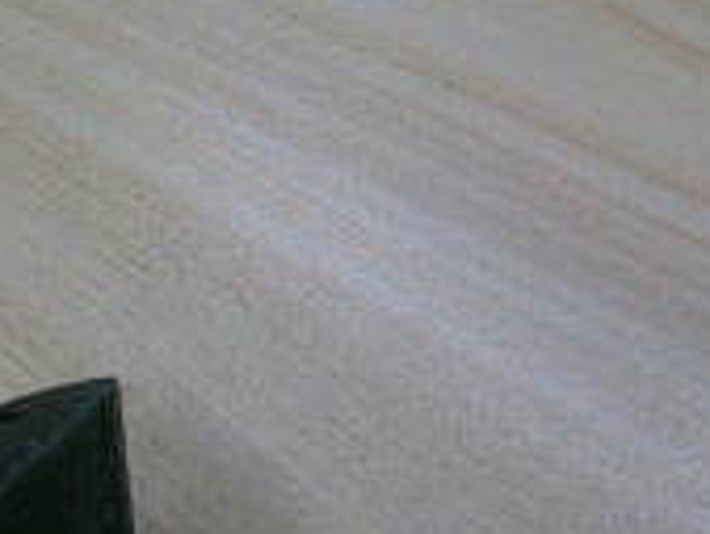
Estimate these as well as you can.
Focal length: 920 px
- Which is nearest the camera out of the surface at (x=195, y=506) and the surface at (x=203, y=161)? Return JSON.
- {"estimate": "surface at (x=195, y=506)"}
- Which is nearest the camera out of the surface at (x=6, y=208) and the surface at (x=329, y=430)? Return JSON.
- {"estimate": "surface at (x=329, y=430)"}
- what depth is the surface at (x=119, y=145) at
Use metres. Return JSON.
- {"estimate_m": 0.130}
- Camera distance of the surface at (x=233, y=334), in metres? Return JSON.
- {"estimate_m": 0.113}
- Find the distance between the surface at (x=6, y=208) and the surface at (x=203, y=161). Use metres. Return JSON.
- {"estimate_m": 0.026}
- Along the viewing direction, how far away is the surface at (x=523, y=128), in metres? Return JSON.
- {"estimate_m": 0.124}
